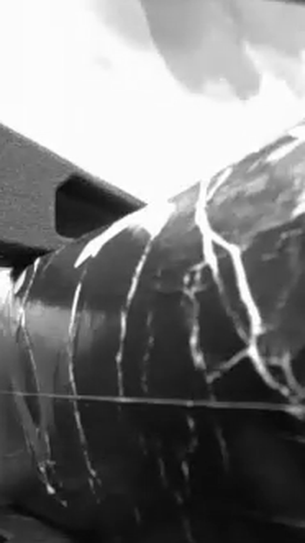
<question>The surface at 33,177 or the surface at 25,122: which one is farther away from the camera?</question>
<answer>Comparing the surface at 33,177 with the surface at 25,122, the object at greater depth is the surface at 25,122.</answer>
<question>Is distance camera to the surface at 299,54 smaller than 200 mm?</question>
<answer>no</answer>
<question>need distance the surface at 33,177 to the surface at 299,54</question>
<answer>The distance from the surface at 33,177 to the surface at 299,54 is 309 mm.</answer>
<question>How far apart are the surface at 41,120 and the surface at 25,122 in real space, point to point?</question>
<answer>The vector from the surface at 41,120 to the surface at 25,122 has a length of 8 mm.</answer>
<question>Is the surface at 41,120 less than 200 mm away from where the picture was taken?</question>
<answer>no</answer>
